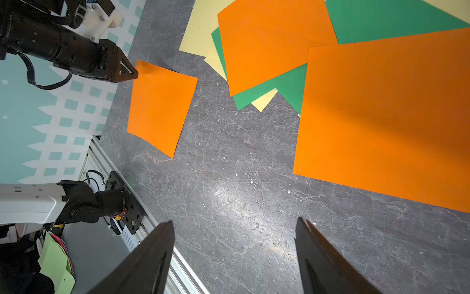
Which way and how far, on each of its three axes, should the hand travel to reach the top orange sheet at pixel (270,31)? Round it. 7 cm right, then 12 cm up, then 30 cm forward
